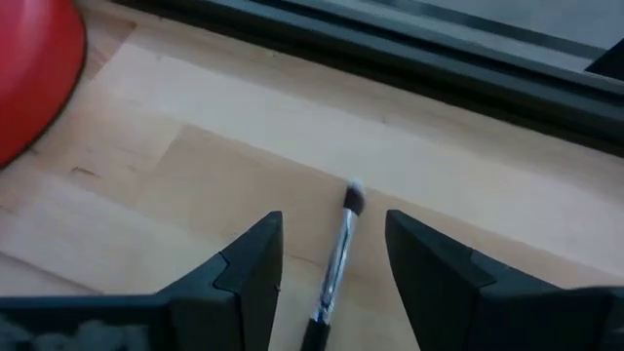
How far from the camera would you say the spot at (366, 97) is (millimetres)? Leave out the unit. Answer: 148
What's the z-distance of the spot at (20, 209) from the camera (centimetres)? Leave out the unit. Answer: 12.8
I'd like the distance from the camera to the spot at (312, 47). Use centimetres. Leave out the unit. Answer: 15.1
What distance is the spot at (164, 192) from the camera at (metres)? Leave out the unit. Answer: 0.131
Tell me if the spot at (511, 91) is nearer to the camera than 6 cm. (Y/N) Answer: N.
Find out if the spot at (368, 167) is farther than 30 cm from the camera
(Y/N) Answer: N.
